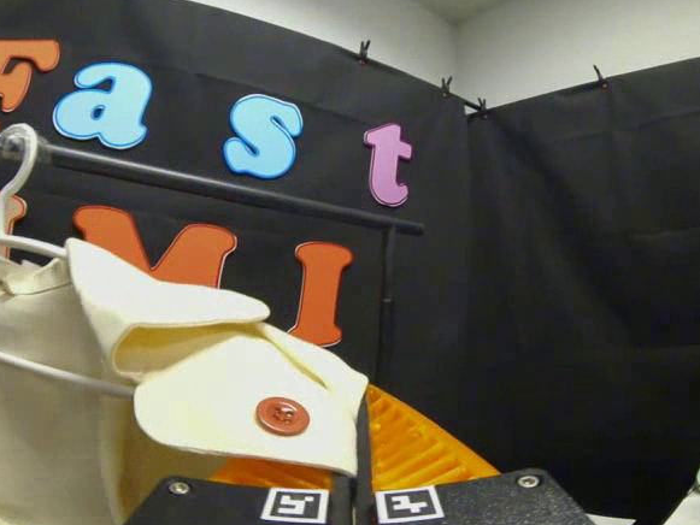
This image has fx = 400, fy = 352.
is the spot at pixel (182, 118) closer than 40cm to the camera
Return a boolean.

false

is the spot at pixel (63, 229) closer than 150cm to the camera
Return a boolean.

true

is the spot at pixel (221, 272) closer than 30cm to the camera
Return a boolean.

false

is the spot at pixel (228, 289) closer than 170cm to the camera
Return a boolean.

true

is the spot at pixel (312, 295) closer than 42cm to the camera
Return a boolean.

false

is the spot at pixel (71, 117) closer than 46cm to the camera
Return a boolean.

false

